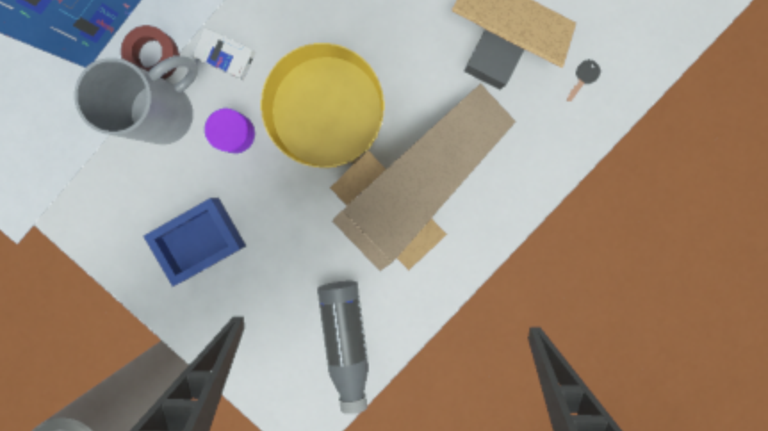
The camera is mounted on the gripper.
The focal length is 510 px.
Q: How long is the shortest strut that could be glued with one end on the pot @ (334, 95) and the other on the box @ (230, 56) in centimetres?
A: 4
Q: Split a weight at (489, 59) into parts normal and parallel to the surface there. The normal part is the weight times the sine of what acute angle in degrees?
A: 90
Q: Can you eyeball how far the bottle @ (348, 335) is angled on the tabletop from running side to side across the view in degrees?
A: 83
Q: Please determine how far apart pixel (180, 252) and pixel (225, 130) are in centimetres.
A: 15
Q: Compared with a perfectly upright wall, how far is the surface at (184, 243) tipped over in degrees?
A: 90
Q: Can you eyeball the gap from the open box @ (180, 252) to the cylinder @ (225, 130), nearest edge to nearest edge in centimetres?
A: 5
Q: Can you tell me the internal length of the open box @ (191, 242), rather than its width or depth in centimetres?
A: 7
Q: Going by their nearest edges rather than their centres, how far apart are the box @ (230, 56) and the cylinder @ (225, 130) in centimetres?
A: 4
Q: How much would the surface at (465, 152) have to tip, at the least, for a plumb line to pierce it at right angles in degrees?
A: 40
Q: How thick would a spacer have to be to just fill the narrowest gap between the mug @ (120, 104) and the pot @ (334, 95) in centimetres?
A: 7
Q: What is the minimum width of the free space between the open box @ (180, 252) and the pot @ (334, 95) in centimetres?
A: 9
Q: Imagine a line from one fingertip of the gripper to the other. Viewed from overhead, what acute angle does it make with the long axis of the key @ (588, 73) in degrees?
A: 47
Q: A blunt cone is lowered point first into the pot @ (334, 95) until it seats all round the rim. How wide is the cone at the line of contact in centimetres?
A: 12
